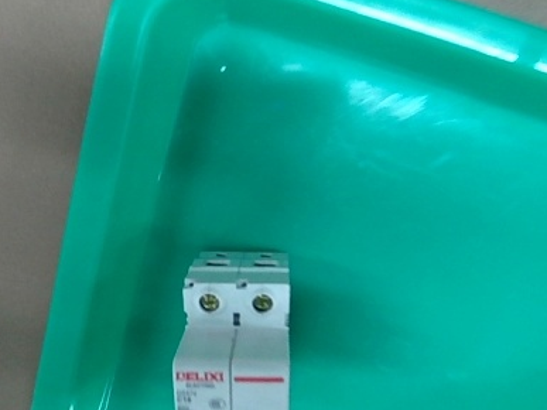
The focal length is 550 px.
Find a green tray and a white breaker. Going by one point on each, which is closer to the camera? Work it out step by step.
Green tray: at (444, 256), depth ≈ 21.8 cm
White breaker: at (235, 369), depth ≈ 16.7 cm
Depths: 16.7 < 21.8
Closer: white breaker
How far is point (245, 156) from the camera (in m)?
0.211
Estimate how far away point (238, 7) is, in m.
0.187
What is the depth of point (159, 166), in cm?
21.3
